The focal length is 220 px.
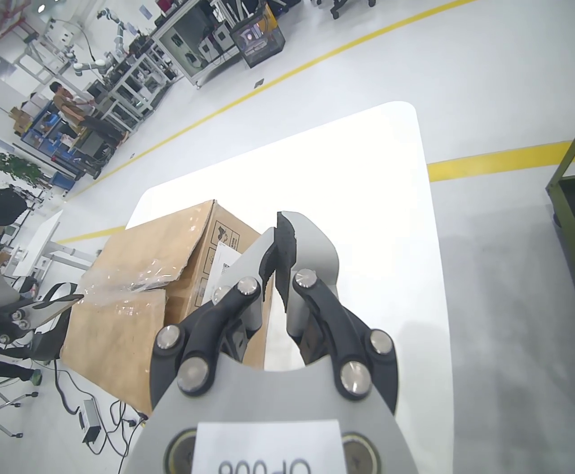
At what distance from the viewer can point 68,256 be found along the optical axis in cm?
225.7

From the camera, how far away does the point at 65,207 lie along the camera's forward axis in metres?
4.501

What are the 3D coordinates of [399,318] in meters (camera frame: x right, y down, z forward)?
(0.149, 0.109, 0.256)

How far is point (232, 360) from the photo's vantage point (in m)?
0.062

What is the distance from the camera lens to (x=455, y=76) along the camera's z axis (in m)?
1.056

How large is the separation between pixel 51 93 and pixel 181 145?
13.766 ft

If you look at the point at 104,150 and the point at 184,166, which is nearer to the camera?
the point at 184,166

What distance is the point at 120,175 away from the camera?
3.351 m

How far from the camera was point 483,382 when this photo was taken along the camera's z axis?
56.8 centimetres

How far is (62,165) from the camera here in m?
4.250

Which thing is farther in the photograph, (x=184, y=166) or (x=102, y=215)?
(x=102, y=215)

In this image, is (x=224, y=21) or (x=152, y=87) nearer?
(x=224, y=21)

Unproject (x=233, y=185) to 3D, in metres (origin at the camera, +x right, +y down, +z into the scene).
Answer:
(-0.118, -0.117, 0.574)

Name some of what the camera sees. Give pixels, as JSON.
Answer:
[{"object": "white label", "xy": [225, 264]}]

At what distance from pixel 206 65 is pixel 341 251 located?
147.43 inches

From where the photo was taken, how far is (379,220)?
32.2 centimetres

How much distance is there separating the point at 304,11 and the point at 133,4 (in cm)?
400.3

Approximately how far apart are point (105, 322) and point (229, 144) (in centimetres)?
192.5
